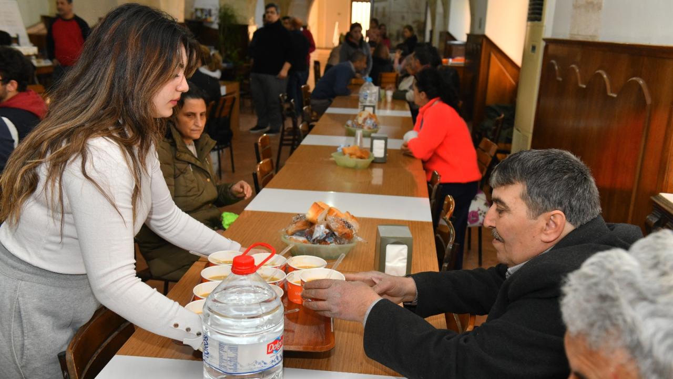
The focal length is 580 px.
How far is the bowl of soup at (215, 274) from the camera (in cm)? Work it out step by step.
Opposite edges: (200, 274), (231, 271)
True size across the view ≈ 8.7 cm
Size in pixels = sqrt((231 - 200)^2 + (274 - 271)^2) = 31 px
Distance = focal length * true size / size in pixels = 580 * 8.7 / 31 = 162.8 cm
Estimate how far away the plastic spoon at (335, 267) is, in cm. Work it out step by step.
Opposite edges: (343, 253), (327, 278)
True size across the view ≈ 8.4 cm
Size in pixels = sqrt((343 - 327)^2 + (278 - 253)^2) = 30 px
Distance = focal length * true size / size in pixels = 580 * 8.4 / 30 = 162.4 cm
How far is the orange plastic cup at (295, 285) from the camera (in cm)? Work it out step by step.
Opposite edges: (293, 271), (295, 303)
True size across the view ≈ 8.8 cm
Size in pixels = sqrt((295 - 293)^2 + (303 - 271)^2) = 32 px
Distance = focal length * true size / size in pixels = 580 * 8.8 / 32 = 159.5 cm
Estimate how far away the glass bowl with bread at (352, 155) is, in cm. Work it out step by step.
Opposite edges: (331, 154), (373, 158)
True size across the view ≈ 25.3 cm
Size in pixels = sqrt((373 - 331)^2 + (158 - 154)^2) = 42 px
Distance = focal length * true size / size in pixels = 580 * 25.3 / 42 = 349.4 cm
